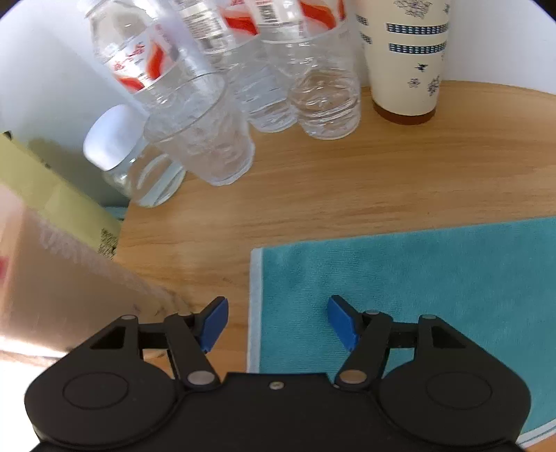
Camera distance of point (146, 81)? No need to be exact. 7 in
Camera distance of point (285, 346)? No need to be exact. 6 in
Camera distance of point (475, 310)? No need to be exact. 5 in
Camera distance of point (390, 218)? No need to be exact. 7 in
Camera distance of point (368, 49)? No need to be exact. 6 in
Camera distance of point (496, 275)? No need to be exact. 5 in
